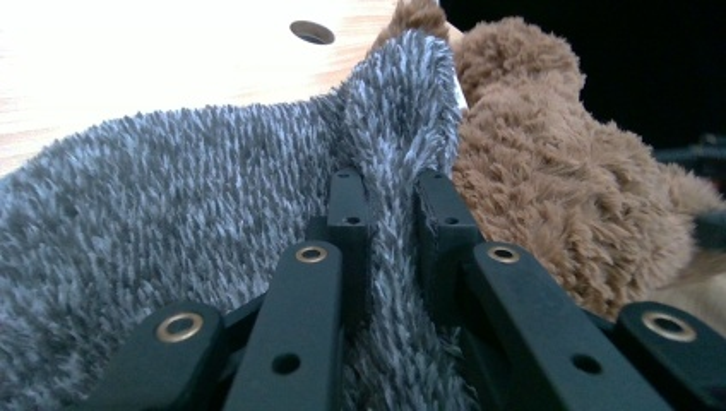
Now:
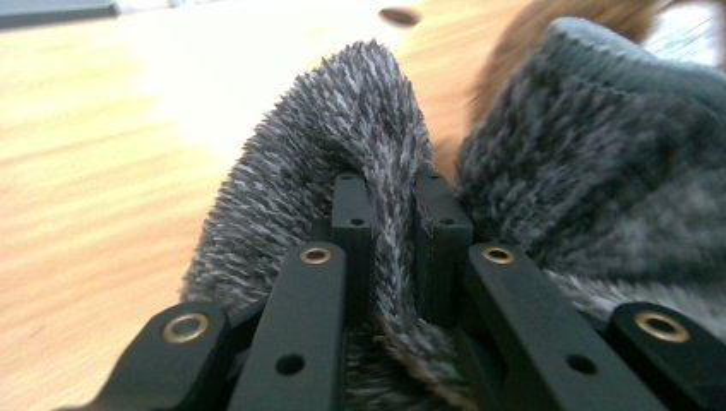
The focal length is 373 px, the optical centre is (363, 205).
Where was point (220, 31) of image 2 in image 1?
[88, 26]
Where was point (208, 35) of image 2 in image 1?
[70, 28]
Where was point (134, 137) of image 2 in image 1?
out of view
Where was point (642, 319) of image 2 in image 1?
on the gripper
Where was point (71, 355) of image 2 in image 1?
out of view
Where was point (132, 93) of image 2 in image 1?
out of view
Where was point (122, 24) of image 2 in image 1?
out of view
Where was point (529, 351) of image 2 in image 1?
on the gripper
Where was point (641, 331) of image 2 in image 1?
on the gripper
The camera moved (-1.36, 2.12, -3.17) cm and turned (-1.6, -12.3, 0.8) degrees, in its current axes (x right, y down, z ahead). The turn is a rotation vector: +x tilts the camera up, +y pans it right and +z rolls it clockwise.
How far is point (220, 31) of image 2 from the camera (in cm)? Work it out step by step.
Same point in image 1: (88, 26)
Lens distortion: small
Corrected for the turn = (88, 26) rotated by (1.6, 12.3, -0.8) degrees = (191, 38)
Shift in x = 191 - 220 = -29 px
Pixels from centre = 191 - 363 = -172 px
Depth = (focal length * move right - pixels from centre * move ahead) / shift = (373 * (-1.36) - (-172) * (-3.17)) / (-29) = (-507.28 - 545.24) / (-29) = -1052.52 / (-29) = 36.3 cm
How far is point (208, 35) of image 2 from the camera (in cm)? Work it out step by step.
Same point in image 1: (70, 28)
Lens distortion: small
Corrected for the turn = (70, 28) rotated by (1.6, 12.3, -0.8) degrees = (178, 42)
Shift in x = 178 - 208 = -30 px
Pixels from centre = 178 - 363 = -185 px
Depth = (focal length * move right - pixels from centre * move ahead) / shift = (373 * (-1.36) - (-185) * (-3.17)) / (-30) = (-507.28 - 586.45) / (-30) = -1093.73 / (-30) = 36.5 cm
